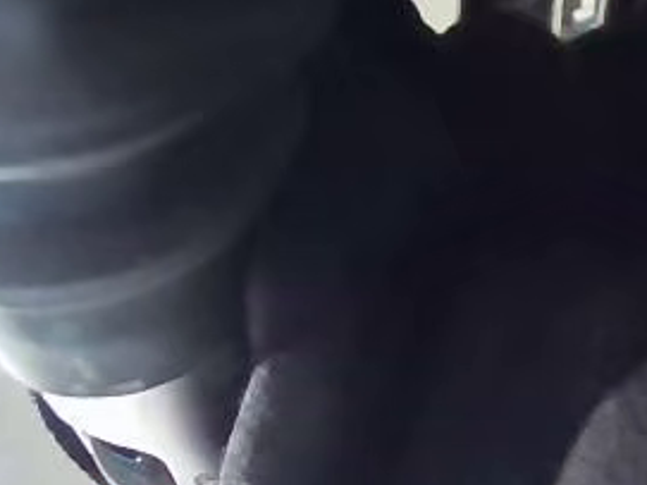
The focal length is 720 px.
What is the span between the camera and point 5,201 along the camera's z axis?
5.9 cm

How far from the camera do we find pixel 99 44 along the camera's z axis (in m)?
0.049

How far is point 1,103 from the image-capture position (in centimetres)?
5.2

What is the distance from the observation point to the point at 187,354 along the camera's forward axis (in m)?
0.069

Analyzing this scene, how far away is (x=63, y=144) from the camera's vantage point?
54 millimetres

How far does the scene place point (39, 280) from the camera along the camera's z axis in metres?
0.061

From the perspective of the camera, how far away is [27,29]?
4.9cm

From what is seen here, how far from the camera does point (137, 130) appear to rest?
0.054 meters
